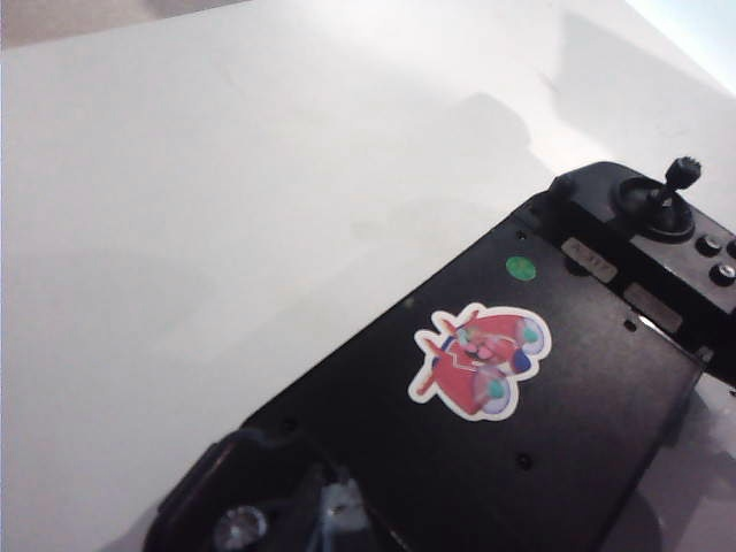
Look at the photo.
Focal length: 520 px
**how far is the red cartoon sticker at (480, 360) off the gripper centerline, left or right? Give it in cm.**
Right 3.8 cm.

**How much more forward travel do the fingers need to be level with the remote control at (495, 403)? Give it in cm.**
Approximately 4.6 cm.

**Camera view: the remote control at (495, 403) left or right of the gripper?**
Right.

**Along the gripper's pointing direction, would the red cartoon sticker at (480, 360) lie beyond a 2 cm advance? Answer yes or no.**
Yes.

